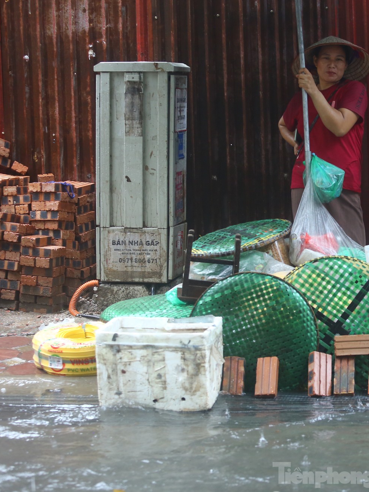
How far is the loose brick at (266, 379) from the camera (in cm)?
942.2
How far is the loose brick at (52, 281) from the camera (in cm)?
1398.4
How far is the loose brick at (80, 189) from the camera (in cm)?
1458.6
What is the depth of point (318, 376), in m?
9.445
